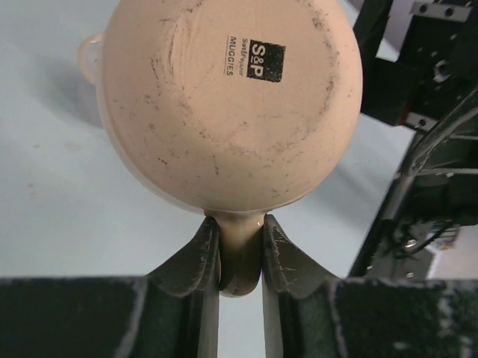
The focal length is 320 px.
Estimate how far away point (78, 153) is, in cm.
39.2
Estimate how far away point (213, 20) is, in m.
0.086
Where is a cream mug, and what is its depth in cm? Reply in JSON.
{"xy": [225, 76], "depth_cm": 8.5}
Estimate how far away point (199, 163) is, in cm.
8.7
